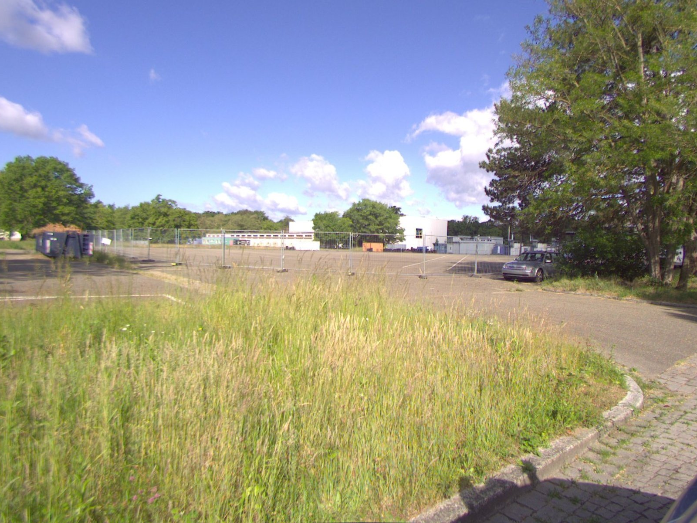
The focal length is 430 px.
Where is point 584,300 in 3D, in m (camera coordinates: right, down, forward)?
(7.04, 1.13, 12.56)

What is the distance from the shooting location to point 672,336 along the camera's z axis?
7.65 metres

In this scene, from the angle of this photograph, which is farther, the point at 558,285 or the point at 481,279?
the point at 481,279

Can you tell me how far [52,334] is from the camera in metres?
4.12

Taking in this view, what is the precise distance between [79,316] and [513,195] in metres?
22.9

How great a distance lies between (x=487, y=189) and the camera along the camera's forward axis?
26.7 meters

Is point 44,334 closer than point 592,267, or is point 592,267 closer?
point 44,334

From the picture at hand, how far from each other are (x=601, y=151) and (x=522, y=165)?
35.0 ft

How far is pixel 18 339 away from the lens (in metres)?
4.08

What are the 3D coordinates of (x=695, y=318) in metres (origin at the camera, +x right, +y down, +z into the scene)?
(8.19, 1.29, 9.85)

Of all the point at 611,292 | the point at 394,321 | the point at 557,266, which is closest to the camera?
the point at 394,321

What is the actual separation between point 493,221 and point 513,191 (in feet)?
6.93

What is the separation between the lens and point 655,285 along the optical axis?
15.2 m

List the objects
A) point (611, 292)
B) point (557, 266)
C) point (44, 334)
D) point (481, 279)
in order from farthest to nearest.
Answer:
point (481, 279) → point (557, 266) → point (611, 292) → point (44, 334)

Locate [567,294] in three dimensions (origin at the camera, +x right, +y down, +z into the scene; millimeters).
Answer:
(7617, 1090, 14665)

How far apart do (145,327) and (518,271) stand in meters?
17.7

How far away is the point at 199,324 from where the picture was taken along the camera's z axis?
17.2 ft

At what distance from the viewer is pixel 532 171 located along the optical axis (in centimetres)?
2286

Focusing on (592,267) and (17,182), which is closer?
(592,267)

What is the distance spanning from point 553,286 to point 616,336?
969 cm

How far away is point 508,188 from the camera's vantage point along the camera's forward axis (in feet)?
78.5

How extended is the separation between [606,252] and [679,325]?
819cm

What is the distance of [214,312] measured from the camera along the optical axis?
5.06 meters
